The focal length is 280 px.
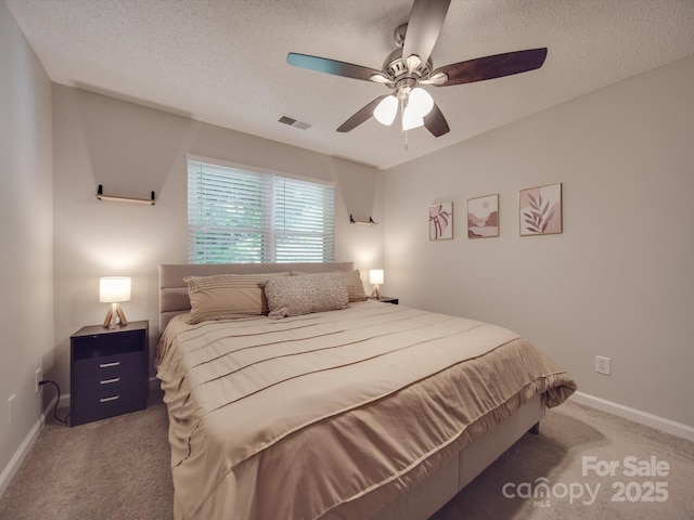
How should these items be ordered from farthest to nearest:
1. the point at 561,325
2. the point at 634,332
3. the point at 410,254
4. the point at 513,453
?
the point at 410,254
the point at 561,325
the point at 634,332
the point at 513,453

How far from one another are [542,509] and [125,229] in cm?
352

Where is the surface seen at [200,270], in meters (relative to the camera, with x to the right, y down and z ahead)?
(-1.44, 0.10, 2.70)

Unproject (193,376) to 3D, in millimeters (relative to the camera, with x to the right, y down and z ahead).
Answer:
(-683, 519, 1227)

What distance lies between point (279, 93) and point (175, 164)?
1268 mm

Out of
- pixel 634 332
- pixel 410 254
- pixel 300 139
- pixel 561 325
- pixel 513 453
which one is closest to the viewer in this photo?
pixel 513 453

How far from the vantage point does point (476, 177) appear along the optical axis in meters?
3.13

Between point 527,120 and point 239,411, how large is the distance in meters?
3.34

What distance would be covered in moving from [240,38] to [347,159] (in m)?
2.28

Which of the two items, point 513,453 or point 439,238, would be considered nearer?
point 513,453

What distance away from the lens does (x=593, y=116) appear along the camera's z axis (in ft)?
7.53

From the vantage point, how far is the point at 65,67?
2.05 m

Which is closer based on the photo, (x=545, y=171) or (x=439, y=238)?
(x=545, y=171)

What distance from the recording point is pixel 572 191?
2414mm

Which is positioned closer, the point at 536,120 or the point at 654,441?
the point at 654,441

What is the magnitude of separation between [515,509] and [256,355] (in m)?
1.47

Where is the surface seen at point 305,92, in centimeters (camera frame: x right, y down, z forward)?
(-35, -142, 233)

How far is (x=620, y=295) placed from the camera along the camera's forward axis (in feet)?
7.13

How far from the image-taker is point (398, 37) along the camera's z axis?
5.52ft

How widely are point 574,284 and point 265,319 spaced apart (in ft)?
8.82

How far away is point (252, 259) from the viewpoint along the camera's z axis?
10.4 feet

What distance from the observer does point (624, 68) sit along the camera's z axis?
6.63 feet

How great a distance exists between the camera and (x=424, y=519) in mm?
1150
